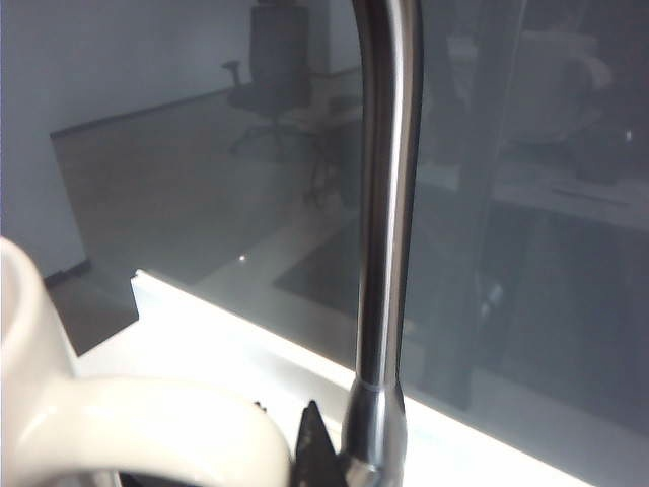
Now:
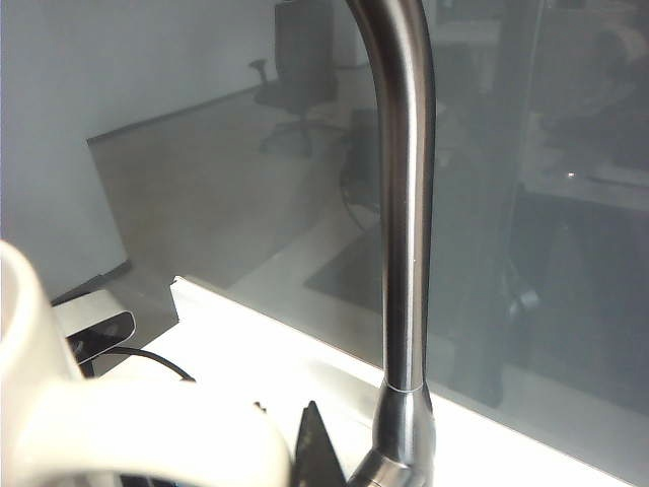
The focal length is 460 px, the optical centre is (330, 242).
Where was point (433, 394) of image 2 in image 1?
[404, 394]
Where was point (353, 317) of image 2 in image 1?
[323, 314]
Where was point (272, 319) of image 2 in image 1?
[238, 316]
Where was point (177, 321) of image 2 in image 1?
[136, 318]
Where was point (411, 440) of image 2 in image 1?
[381, 441]
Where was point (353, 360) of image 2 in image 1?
[322, 359]
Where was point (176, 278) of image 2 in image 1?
[138, 272]
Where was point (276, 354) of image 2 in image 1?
[241, 353]
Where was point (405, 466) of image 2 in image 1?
[374, 469]
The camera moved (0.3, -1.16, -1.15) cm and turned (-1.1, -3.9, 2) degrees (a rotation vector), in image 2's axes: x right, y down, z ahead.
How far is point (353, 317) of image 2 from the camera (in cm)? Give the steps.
Same point in image 1: (323, 314)
Lens distortion: small
Corrected for the turn = (323, 314) rotated by (1.1, 3.9, -2) degrees = (357, 305)
Disparity in y = 305 - 317 = -12 px
Pixels from centre = 305 - 242 = 63 px
Depth = (focal length * move down - pixels from centre * move ahead) / disparity = (460 * (-1.16) - 63 * (-1.15)) / (-12) = (-533.6 - (-72.45)) / (-12) = -461.15 / (-12) = 38.4 cm
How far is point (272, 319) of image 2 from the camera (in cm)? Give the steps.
Same point in image 1: (238, 316)
Lens distortion: small
Corrected for the turn = (238, 316) rotated by (1.1, 3.9, -2) degrees = (273, 309)
Disparity in y = 309 - 319 = -10 px
Pixels from centre = 309 - 242 = 67 px
Depth = (focal length * move down - pixels from centre * move ahead) / disparity = (460 * (-1.16) - 67 * (-1.15)) / (-10) = (-533.6 - (-77.05)) / (-10) = -456.55 / (-10) = 45.7 cm
